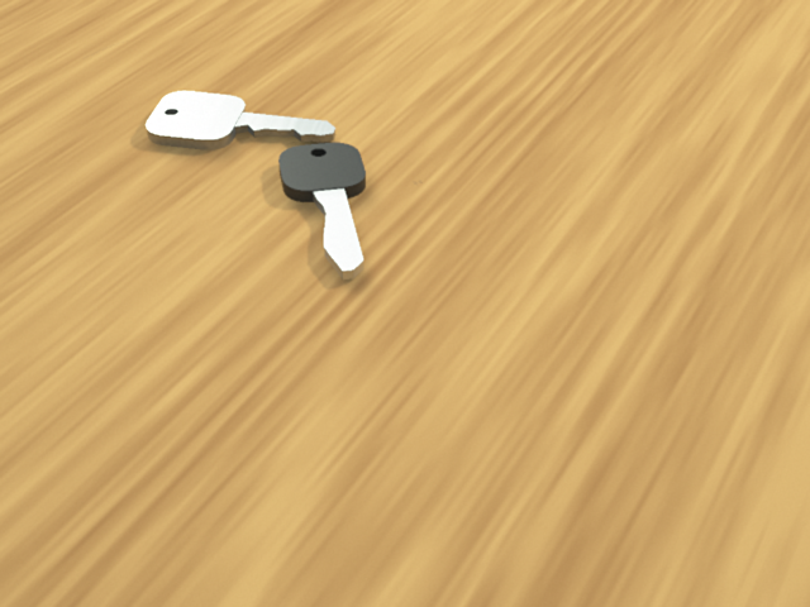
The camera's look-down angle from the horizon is 40 deg.
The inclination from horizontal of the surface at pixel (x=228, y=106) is 0 deg.
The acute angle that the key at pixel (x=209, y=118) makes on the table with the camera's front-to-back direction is 80 deg.
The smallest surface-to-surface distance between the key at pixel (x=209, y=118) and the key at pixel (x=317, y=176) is 0.005 metres.
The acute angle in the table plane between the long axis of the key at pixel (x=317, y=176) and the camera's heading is 11 deg.
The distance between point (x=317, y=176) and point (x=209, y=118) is 0.041 metres.
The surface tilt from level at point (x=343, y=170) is 0 deg.
